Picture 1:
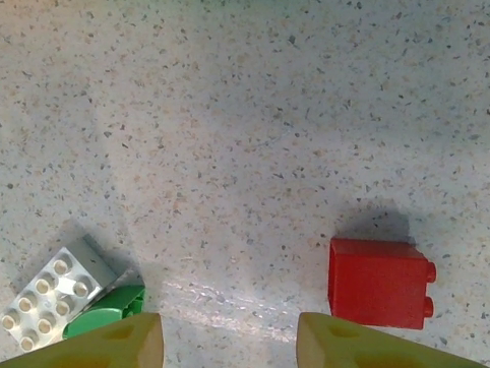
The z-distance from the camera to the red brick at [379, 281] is 17.5cm.
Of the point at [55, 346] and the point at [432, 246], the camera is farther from the point at [432, 246].
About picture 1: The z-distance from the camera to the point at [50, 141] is 22.3cm.
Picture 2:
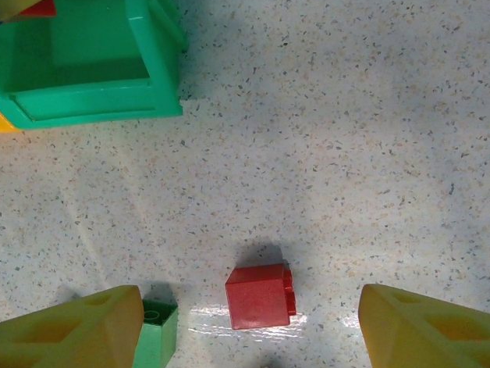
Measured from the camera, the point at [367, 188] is 21.3cm away.
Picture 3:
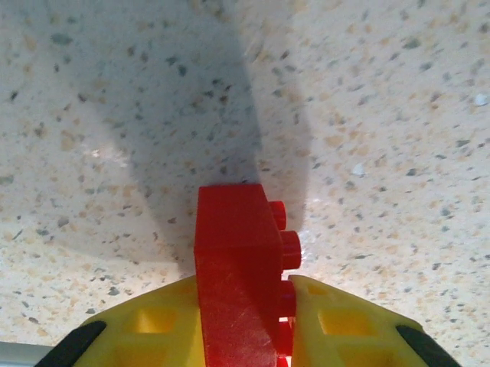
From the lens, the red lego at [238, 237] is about 6.9cm away.
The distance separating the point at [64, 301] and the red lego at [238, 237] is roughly 7.7cm.
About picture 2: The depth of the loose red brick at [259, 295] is 19.6cm.
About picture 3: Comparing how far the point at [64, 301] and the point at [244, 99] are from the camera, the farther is the point at [64, 301].
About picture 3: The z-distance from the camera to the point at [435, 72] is 8.5cm.
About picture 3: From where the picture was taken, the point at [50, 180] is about 8.6cm away.
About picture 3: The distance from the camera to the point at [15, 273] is 9.7cm.
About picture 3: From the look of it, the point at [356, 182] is 9.7cm from the camera.
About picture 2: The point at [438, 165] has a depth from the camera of 20.6cm.
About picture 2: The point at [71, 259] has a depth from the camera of 24.9cm.
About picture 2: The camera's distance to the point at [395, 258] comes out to 21.3cm.
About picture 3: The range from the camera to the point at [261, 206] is 8.0cm.
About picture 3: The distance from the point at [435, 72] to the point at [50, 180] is 11.5cm.
